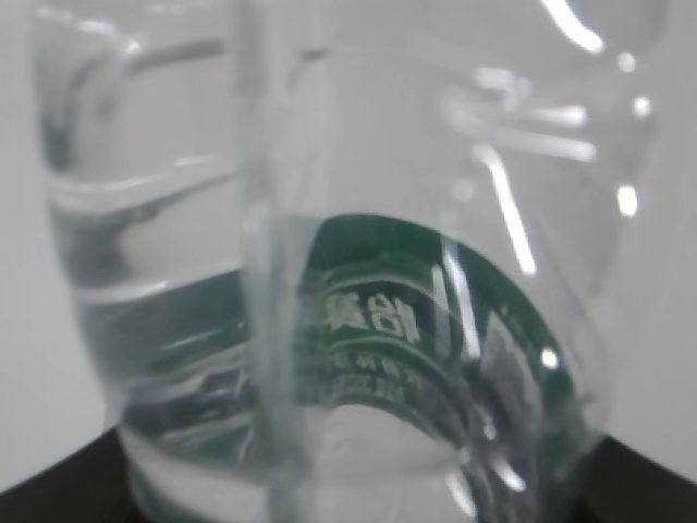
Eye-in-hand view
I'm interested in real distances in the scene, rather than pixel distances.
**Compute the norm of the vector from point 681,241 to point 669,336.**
approx. 2.2 inches

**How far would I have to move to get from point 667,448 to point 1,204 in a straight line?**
approx. 15.1 inches

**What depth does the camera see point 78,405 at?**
approx. 15.6 inches

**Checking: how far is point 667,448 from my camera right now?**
approx. 10.6 inches

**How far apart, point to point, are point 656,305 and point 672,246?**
approx. 1.4 inches

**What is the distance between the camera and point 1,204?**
approx. 12.2 inches

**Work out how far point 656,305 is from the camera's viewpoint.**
approx. 11.7 inches

